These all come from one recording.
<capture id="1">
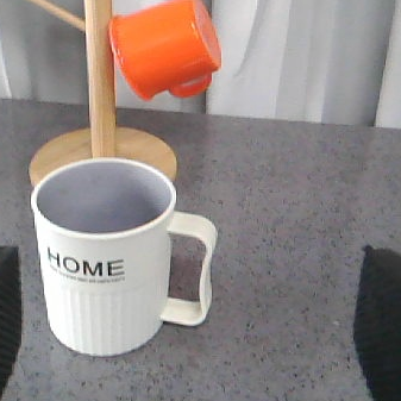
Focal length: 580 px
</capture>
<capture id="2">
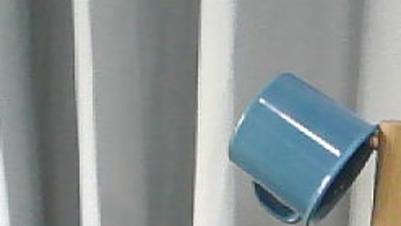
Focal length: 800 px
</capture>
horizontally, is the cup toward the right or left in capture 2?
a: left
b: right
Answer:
b
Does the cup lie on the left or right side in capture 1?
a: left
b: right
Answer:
a
